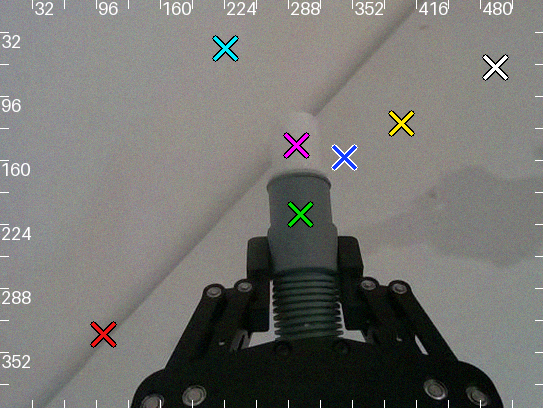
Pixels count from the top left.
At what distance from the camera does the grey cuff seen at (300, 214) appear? 5.8 in
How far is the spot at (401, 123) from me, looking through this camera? 17.1 in
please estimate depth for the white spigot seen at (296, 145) 6.1 in
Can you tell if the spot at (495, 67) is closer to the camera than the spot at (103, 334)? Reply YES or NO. NO
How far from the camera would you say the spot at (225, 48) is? 14.7 in
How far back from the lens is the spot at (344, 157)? 16.4 in
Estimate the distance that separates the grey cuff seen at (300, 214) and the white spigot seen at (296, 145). 1.1 in
